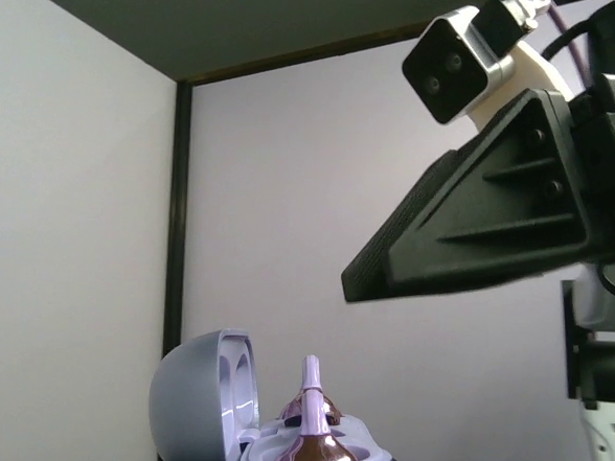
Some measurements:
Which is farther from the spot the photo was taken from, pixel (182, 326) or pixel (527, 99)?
Pixel (182, 326)
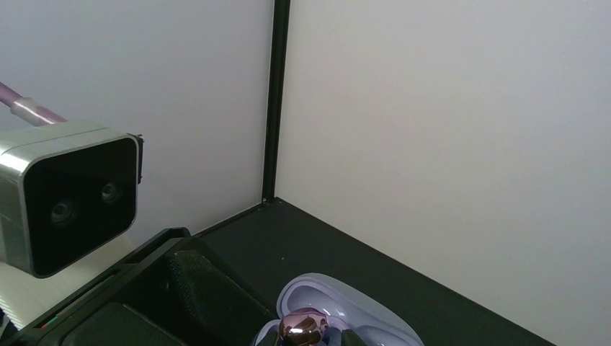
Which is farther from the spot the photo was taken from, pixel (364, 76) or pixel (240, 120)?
Pixel (240, 120)
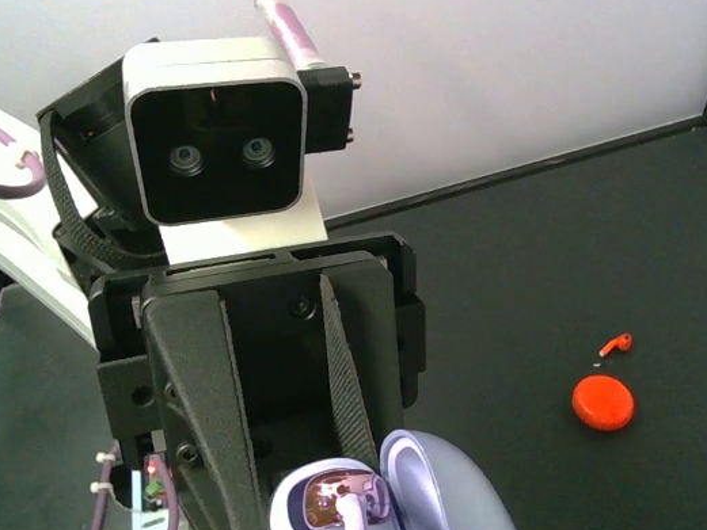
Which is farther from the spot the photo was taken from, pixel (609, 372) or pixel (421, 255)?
Pixel (421, 255)
